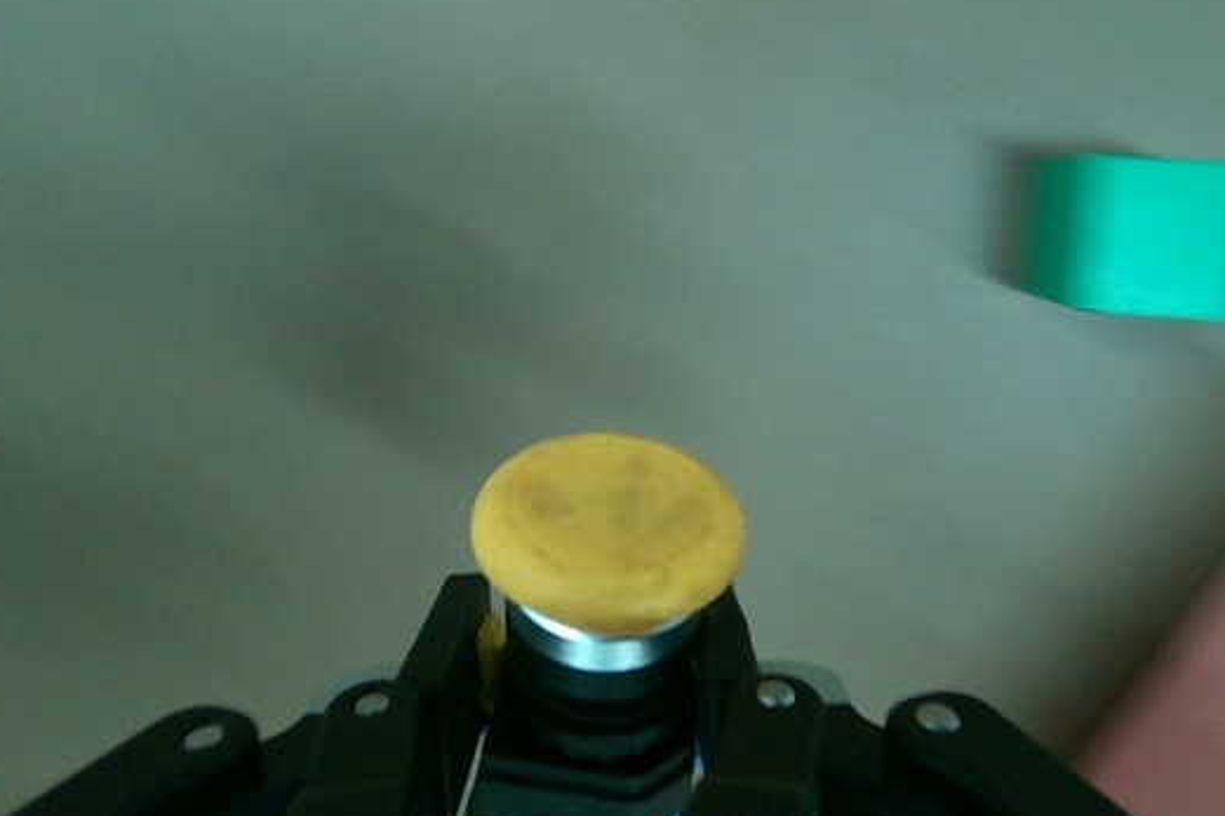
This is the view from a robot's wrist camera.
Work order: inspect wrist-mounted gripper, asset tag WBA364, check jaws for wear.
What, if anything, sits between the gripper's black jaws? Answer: A round yellow-topped piece with a shiny metal collar sits between the jaws, though it may be part of the gripper itself.
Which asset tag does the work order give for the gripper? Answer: The asset tag given for the gripper is WBA364.
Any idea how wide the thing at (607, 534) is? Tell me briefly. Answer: Around 0.040m, I'd say.
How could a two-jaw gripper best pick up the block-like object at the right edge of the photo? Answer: Centre over it, then grip opposite sides
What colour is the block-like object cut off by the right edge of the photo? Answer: Bright bluish green
